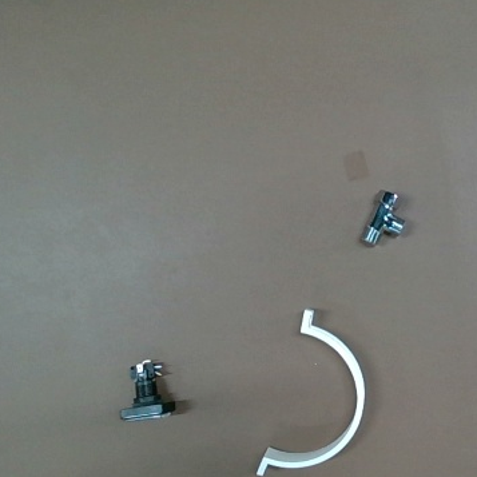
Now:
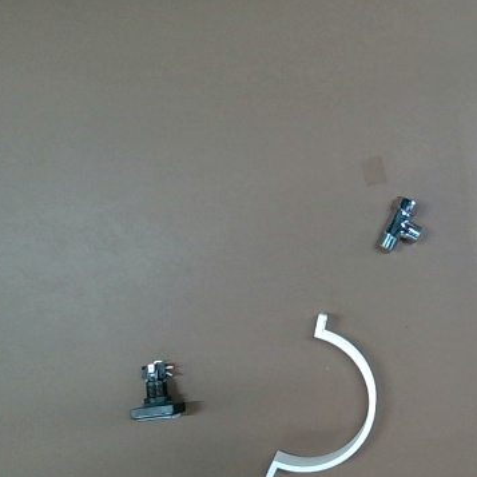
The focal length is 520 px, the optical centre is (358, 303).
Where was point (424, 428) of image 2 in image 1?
[413, 421]
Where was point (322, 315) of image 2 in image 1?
[308, 311]
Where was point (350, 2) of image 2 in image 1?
out of view
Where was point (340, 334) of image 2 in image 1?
[326, 329]
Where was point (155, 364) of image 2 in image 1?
[144, 363]
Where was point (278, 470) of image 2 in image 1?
[269, 467]
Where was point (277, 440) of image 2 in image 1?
[267, 436]
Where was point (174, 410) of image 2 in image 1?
[163, 410]
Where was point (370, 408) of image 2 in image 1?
[359, 402]
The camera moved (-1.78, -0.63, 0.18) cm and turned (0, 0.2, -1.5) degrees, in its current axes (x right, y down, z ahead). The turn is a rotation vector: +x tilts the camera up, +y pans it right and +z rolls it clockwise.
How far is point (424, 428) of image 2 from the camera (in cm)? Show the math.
Match in image 1: (413, 421)
Lens distortion: small
Corrected for the turn = (413, 421) rotated by (0, -0.2, 1.5) degrees = (408, 422)
Disparity in x = 408 - 424 = -16 px
Pixels from centre = 408 - 358 = 50 px
Depth = (focal length · move right - pixels from centre · move ahead) / disparity = (520 · (-1.78) - 50 · 0.18) / (-16) = (-925.6 - 9) / (-16) = -934.6 / (-16) = 58.4 cm
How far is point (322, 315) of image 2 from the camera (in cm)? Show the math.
Match in image 1: (308, 311)
Lens distortion: small
Corrected for the turn = (308, 311) rotated by (0, -0.2, 1.5) degrees = (306, 310)
Disparity in x = 306 - 322 = -16 px
Pixels from centre = 306 - 358 = -52 px
Depth = (focal length · move right - pixels from centre · move ahead) / disparity = (520 · (-1.78) - (-52) · 0.18) / (-16) = (-925.6 - (-9.36)) / (-16) = -916.24 / (-16) = 57.3 cm
